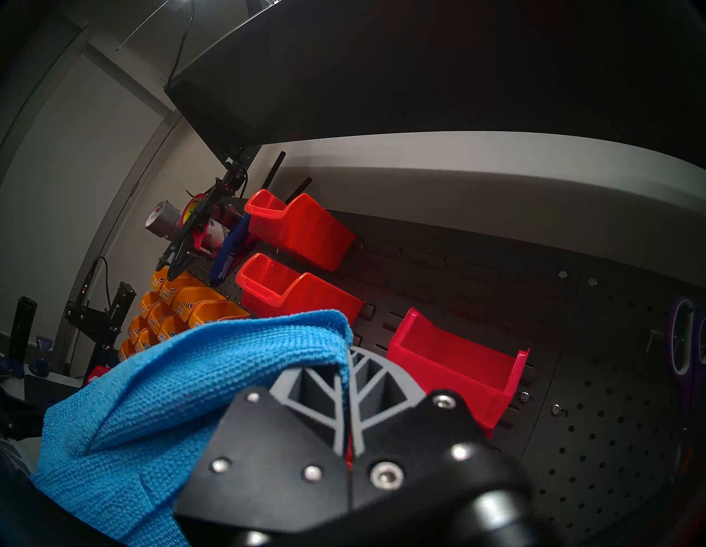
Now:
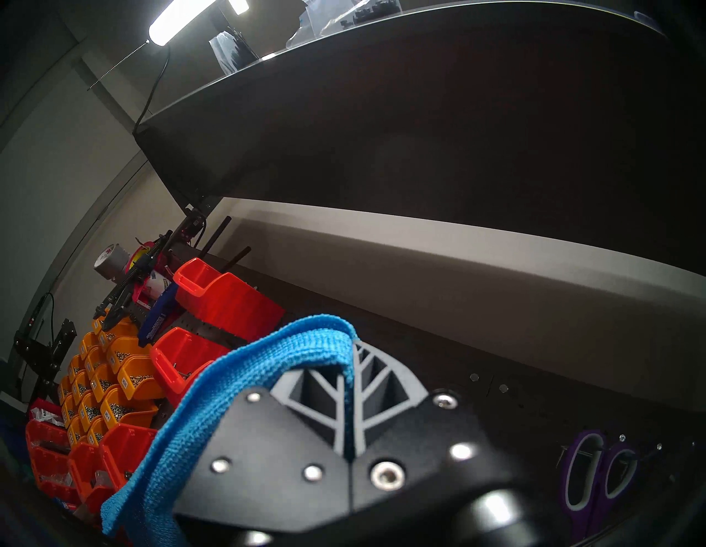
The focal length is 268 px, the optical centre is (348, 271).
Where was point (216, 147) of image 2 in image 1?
[259, 85]
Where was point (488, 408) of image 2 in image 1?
[580, 302]
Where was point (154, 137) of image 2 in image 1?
[188, 89]
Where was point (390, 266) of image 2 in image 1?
[450, 189]
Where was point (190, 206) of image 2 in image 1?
[230, 160]
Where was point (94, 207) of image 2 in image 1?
[126, 185]
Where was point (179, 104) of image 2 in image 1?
[220, 44]
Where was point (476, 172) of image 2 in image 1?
[546, 72]
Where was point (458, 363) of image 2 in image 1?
[545, 263]
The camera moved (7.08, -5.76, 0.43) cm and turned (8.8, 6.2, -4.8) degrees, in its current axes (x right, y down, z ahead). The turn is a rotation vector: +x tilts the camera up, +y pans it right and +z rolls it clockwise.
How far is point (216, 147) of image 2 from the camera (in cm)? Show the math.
Same point in image 1: (259, 85)
Lens distortion: too large to triangulate
Depth by eye ~ 54.7 cm
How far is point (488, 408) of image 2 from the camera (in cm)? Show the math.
Same point in image 1: (580, 302)
Lens distortion: too large to triangulate
Depth by eye ~ 28.6 cm
